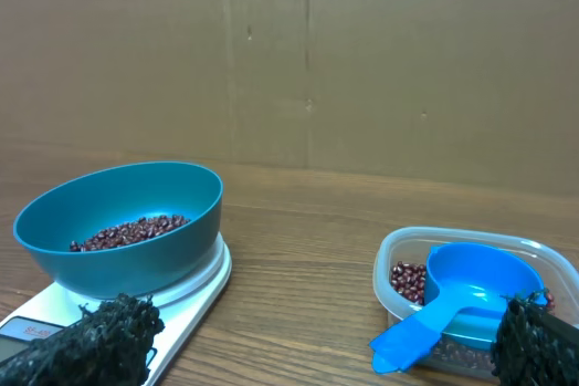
Q1. How far ahead of the fingertips is the round teal bowl seen at <118, 194>, measured along the gripper's pointing direction (meters)? A rough figure will do.
A1. Approx. 0.27 m.

Q2. L/R offset to the round teal bowl seen at <118, 194> from the tips (meters)? A rough figure will do.
A2. Left by 0.23 m.

Q3. The blue scoop seen at <477, 274> within 0.2 m of the fingers' ends?
A3. No.

